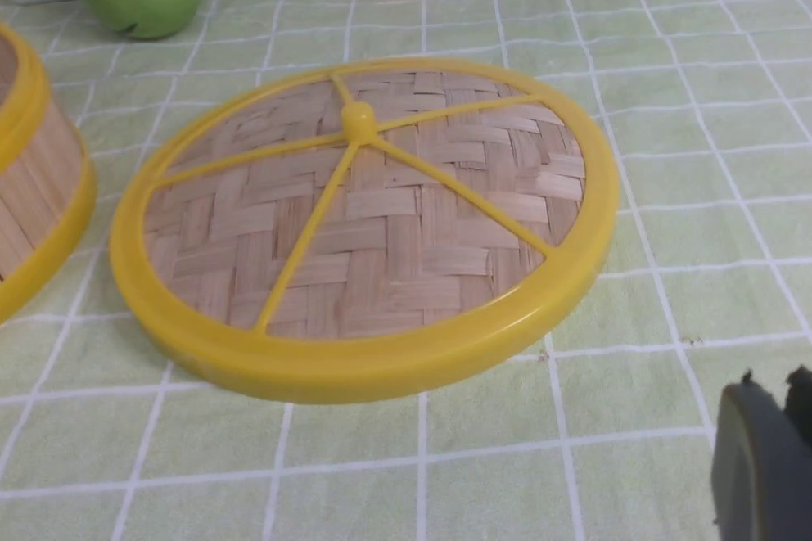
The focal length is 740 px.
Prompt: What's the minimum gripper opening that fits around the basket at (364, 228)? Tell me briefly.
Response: Close to 21.1cm.

